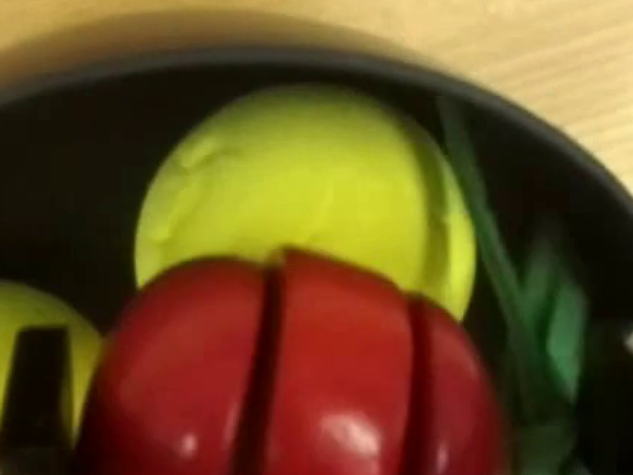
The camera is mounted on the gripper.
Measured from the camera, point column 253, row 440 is 0.14 metres away.
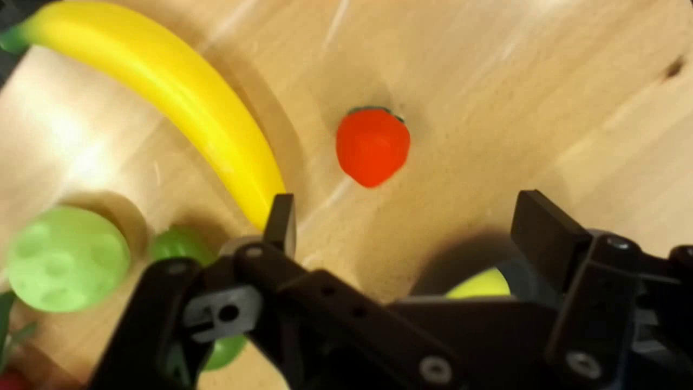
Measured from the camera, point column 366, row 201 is 0.28 metres away.
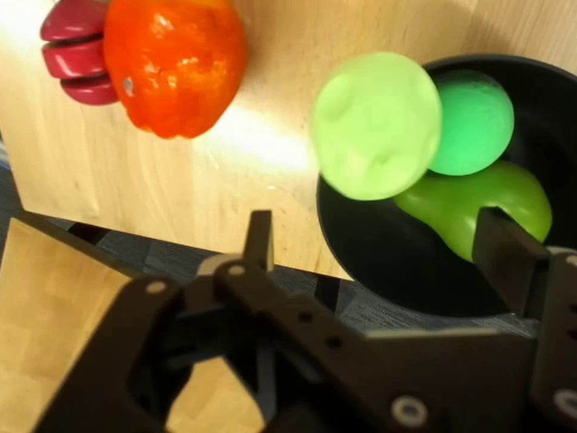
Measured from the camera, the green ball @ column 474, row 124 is 0.22 metres away.
